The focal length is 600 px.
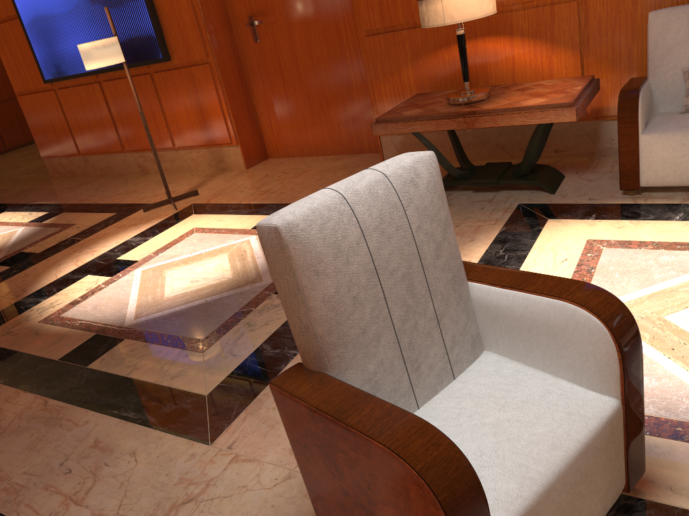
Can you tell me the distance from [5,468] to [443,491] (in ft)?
6.44

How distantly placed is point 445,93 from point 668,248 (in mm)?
1898

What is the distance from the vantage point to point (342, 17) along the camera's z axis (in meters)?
5.00

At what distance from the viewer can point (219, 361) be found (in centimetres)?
267

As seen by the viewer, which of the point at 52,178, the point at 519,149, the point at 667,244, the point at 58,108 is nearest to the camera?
the point at 667,244

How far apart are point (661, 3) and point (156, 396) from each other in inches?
139

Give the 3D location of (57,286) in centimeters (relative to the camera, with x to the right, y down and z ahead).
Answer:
(-191, 35, 396)

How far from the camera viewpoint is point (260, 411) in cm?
228

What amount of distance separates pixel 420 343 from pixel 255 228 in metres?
2.82

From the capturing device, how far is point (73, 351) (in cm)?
305

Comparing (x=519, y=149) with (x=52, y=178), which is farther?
(x=52, y=178)

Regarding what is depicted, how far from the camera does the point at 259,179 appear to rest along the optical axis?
541cm

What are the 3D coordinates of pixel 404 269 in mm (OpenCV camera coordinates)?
(152, 90, 1501)

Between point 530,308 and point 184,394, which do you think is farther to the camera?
point 184,394

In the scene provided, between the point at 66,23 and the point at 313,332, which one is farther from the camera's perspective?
the point at 66,23

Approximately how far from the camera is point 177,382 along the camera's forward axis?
2589mm

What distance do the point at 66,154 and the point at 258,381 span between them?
5.73 metres

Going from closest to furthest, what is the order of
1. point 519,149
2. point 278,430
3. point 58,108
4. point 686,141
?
point 278,430
point 686,141
point 519,149
point 58,108

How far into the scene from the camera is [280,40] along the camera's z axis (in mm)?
5400

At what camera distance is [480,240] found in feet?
10.8

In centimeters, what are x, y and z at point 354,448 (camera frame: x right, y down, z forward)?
(2, 44, 123)

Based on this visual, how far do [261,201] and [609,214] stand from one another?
2615 mm

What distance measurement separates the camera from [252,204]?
187 inches
